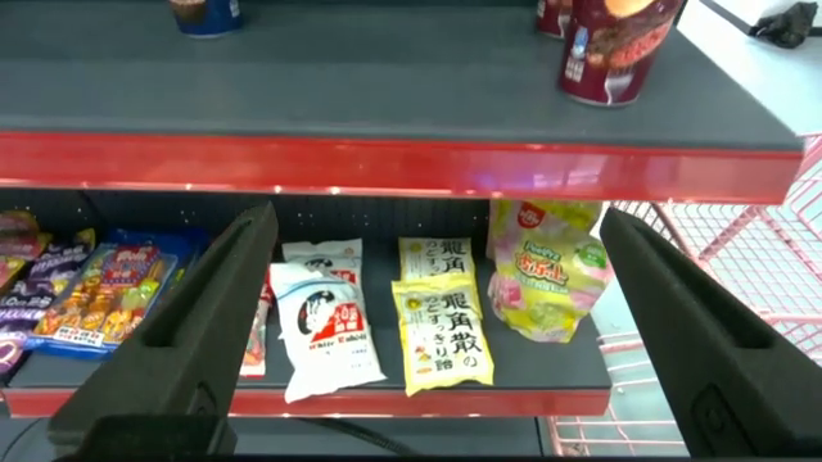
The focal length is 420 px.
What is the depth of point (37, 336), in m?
0.61
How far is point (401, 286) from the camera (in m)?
0.68
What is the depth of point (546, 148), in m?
0.29
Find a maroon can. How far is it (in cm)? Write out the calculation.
Pixel: (618, 27)
Edges: (570, 38), (654, 56)
Apparent span = √((654 − 570)² + (56 − 38)²) = 86 px
True span ≈ 6.1 cm
Depth = focal length × true span / apparent span = 420 × 6.1 / 86 = 29.8 cm
